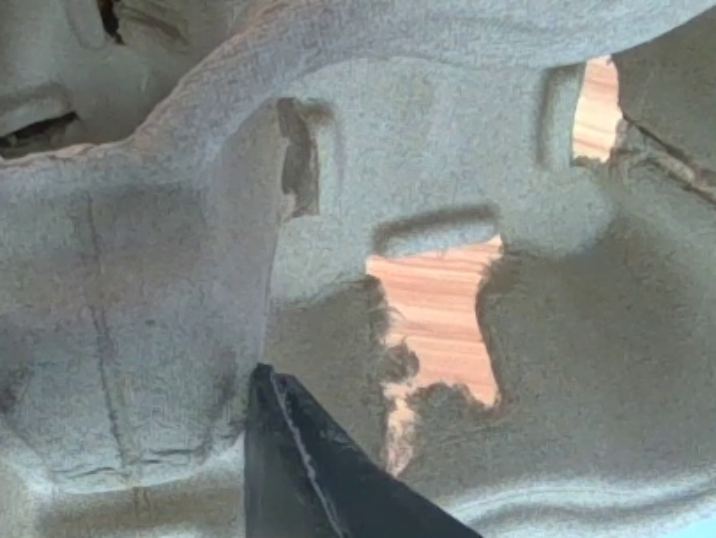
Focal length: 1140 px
- range to the grey pulp cup carrier at pixel column 103, row 0: 20.3 cm
- the surface at column 593, row 461 camera range: 17.1 cm
- the surface at column 99, row 52 minus the surface at column 709, row 338 depth: 3.1 cm
- line length the surface at column 16, row 215 to the grey pulp cup carrier at pixel column 103, row 0: 9.6 cm
- sensor-to-surface at column 619, row 20 distance: 13.2 cm
